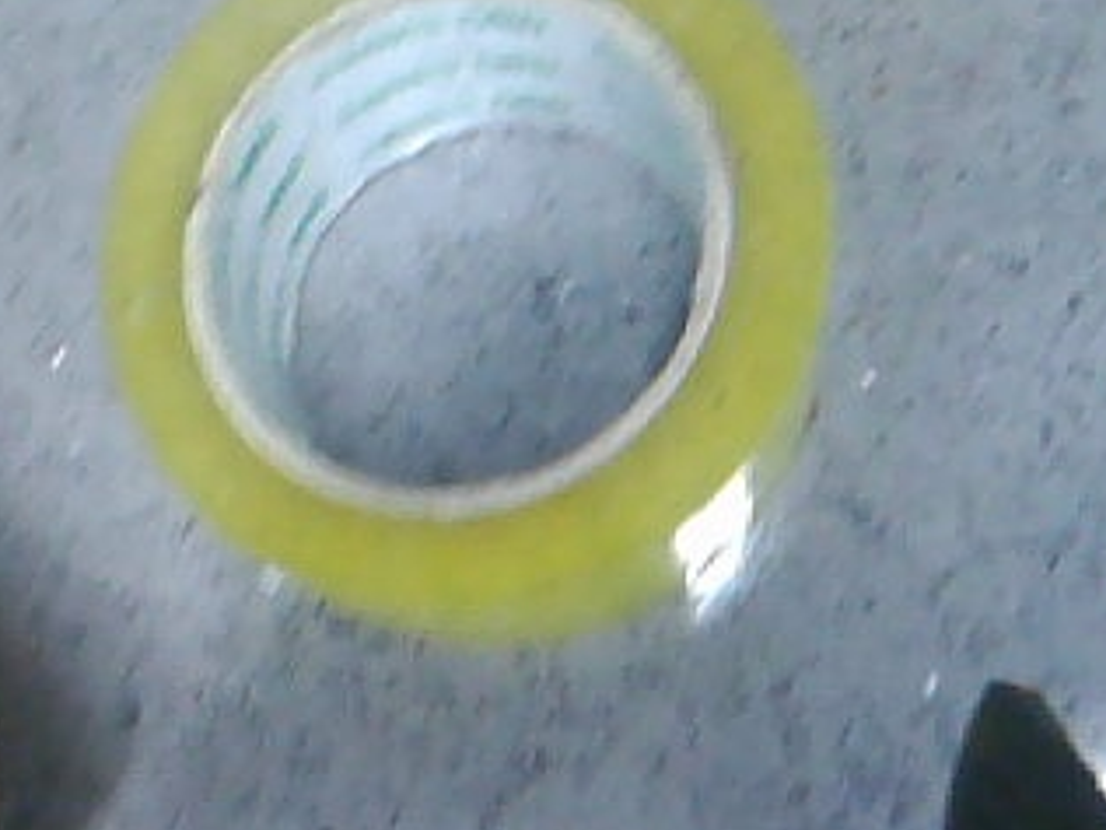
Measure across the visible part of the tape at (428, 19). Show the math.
Physical span ≈ 10.8 cm
Edge pixels: (106, 266), (827, 266)
Span in the image = 827 - 106 = 721 px
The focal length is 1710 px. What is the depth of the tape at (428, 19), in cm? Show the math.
Distance from the camera = focal length × physical span / span in the image = 1710 × 10.8 / 721 = 25.6 cm
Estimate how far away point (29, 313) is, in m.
0.32
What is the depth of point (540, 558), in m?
0.24
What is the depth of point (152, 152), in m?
0.27
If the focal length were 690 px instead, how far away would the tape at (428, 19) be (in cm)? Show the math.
Distance from the camera = focal length × physical span / span in the image = 690 × 10.8 / 721 = 10.3 cm
